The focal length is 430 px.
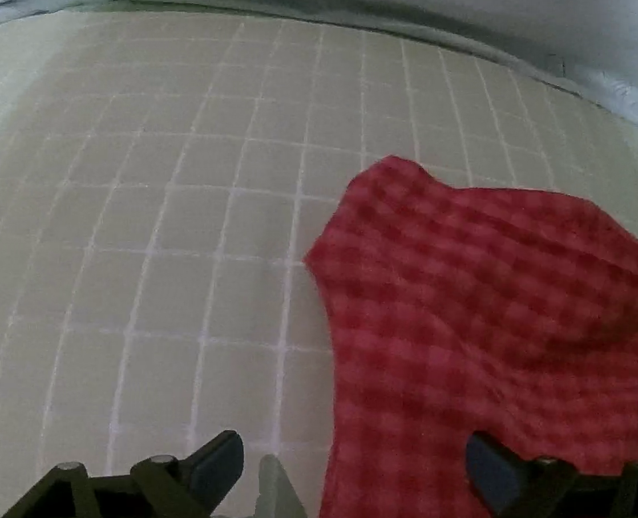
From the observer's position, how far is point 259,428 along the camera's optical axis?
163 millimetres

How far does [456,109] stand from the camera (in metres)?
0.307

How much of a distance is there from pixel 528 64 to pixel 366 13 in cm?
17.2

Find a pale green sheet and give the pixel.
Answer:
(127, 242)

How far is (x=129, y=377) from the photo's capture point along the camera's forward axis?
167 millimetres

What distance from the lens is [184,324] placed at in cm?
18.5

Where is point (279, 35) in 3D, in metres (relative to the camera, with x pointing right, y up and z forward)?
(-0.038, 0.203, 0.339)

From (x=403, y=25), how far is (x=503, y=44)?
106 mm

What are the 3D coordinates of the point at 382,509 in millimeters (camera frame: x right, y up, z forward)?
(22, -90, 130)

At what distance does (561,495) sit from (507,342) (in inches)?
4.27

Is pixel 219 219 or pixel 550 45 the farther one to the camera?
pixel 550 45

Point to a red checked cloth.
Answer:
[515,322]

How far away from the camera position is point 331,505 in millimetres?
135

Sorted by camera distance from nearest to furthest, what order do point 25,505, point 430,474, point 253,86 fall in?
point 25,505, point 430,474, point 253,86

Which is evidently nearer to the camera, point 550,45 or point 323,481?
point 323,481

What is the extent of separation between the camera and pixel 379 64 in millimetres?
328

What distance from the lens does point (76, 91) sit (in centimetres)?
27.4

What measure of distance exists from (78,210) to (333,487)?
0.652ft

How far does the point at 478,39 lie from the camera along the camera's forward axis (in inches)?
14.23
